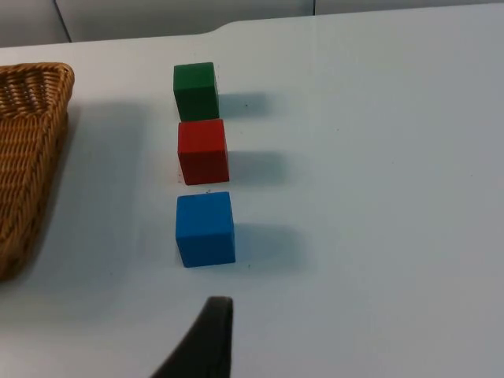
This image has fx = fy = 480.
### need width of the blue cube
Tell me briefly.
To fit around the blue cube, the fingers should spread 4.9 centimeters.

### camera to the blue cube distance pls
Tell me briefly.
In this image, the depth of the blue cube is roughly 41.3 centimeters.

